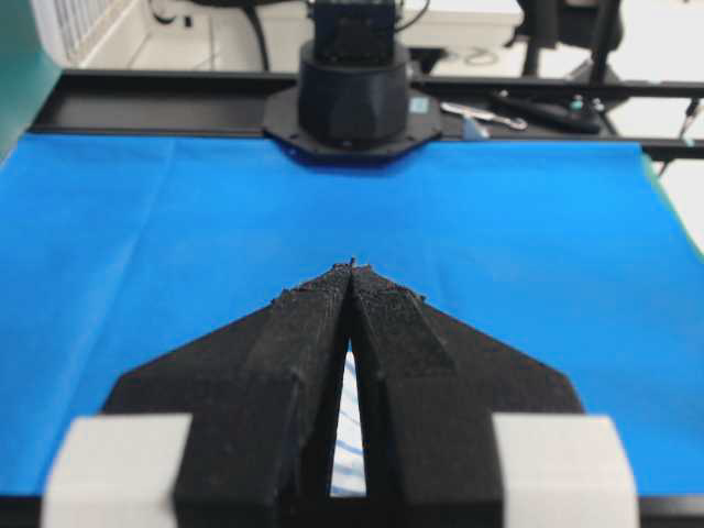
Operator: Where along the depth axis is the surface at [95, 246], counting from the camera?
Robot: It's about 0.63 m away.
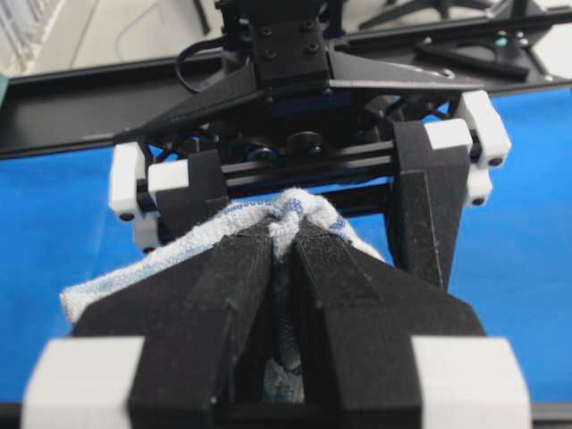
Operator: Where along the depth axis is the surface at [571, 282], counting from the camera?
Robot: It's about 0.47 m away.
